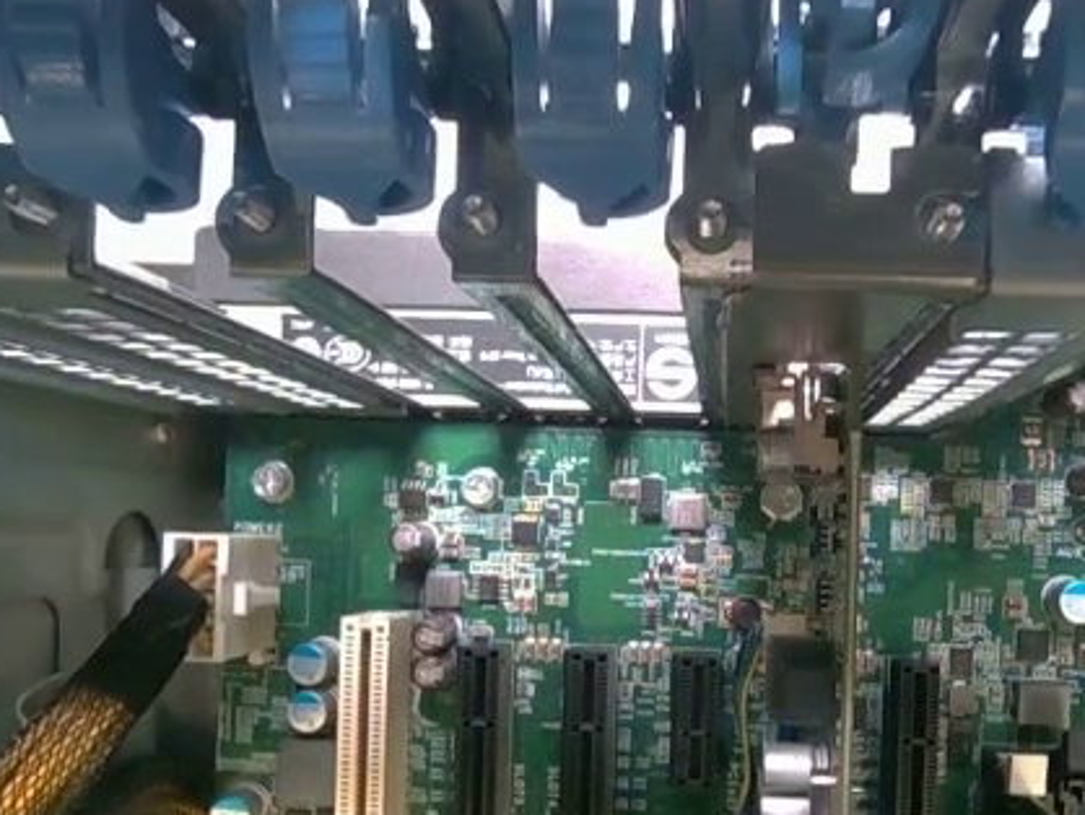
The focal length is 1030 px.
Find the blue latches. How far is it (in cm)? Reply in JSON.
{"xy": [587, 58], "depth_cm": 7.5}
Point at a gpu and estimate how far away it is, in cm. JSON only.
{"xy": [787, 735], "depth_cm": 14.1}
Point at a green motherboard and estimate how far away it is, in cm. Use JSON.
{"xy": [642, 556], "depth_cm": 20.1}
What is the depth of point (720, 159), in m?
0.089
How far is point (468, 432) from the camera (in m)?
0.202
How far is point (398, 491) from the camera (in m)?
0.202
